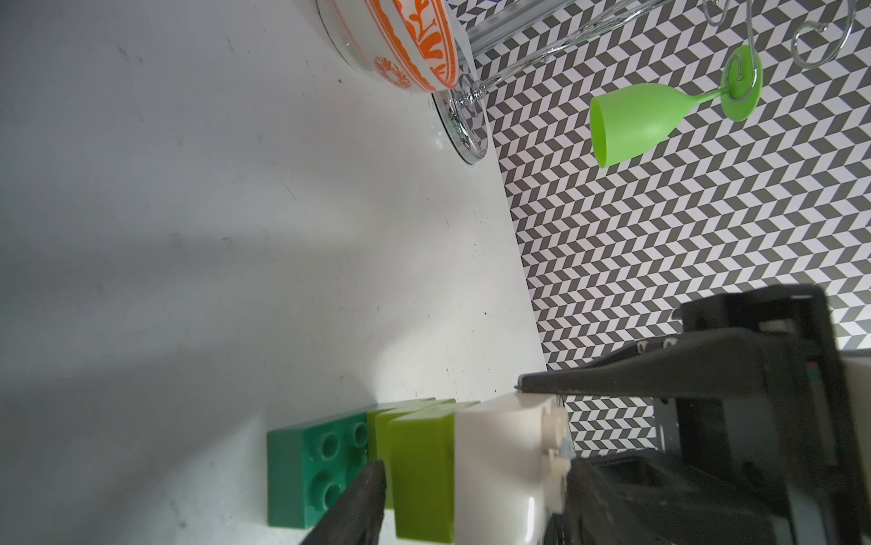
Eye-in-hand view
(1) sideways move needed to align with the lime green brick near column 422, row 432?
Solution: Maybe 1.3 cm left.
